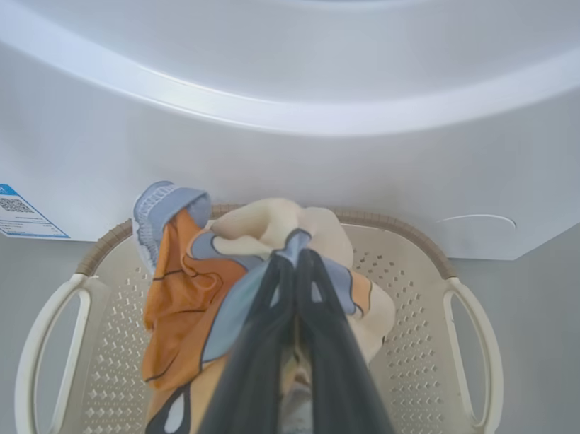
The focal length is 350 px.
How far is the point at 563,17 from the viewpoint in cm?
16.2

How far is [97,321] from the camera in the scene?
266 mm

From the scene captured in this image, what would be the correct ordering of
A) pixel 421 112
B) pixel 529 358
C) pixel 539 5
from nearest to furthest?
pixel 539 5
pixel 421 112
pixel 529 358

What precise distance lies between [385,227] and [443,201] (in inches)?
2.24

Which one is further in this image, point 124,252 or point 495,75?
point 124,252

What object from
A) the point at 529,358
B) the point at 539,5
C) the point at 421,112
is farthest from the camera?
the point at 529,358

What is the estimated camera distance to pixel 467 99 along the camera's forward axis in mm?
203

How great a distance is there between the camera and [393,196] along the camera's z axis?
296 mm

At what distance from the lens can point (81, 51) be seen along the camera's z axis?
7.23 inches

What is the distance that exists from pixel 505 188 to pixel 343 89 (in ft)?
0.557

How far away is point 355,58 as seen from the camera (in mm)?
192

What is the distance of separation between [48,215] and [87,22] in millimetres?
210

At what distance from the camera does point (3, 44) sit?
0.167 m

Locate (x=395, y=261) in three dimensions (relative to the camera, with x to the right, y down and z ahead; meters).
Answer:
(0.097, 0.041, 0.319)

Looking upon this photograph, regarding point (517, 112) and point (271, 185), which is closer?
point (517, 112)

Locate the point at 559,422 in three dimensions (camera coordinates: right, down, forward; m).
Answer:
(0.280, 0.215, 0.352)

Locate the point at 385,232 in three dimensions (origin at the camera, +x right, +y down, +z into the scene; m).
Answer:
(0.083, 0.013, 0.301)

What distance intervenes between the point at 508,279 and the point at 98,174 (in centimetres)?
45.6

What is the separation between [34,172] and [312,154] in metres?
0.205

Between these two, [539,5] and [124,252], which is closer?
[539,5]

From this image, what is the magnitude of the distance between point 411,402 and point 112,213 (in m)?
0.312

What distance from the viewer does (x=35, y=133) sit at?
22.4 cm

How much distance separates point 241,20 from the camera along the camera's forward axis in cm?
17.5
